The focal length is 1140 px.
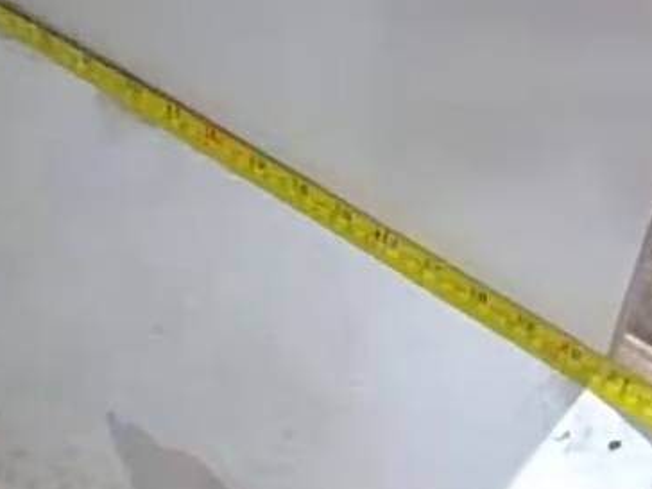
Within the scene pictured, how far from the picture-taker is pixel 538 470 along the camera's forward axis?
1.633 feet

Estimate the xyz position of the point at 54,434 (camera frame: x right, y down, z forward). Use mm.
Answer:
(-122, 87, 539)

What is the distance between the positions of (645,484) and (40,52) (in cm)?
37.1

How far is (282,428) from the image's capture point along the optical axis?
519 mm

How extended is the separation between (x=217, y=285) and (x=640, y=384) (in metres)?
0.203

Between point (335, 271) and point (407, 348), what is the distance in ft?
0.168

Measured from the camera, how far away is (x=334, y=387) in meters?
0.526

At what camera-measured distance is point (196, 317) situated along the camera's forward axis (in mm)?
546

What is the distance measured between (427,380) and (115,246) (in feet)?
0.537

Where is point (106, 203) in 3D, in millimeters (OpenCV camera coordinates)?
(-104, -20, 572)

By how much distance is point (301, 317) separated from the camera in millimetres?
541

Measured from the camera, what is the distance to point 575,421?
0.499 m

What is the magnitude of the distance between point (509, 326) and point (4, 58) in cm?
29.8

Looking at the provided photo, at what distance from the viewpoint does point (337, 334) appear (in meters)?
0.536

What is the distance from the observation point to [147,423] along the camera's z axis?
530 mm

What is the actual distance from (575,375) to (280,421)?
135 millimetres

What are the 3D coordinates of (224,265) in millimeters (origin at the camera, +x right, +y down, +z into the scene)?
(-47, 10, 554)

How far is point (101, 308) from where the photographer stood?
554mm
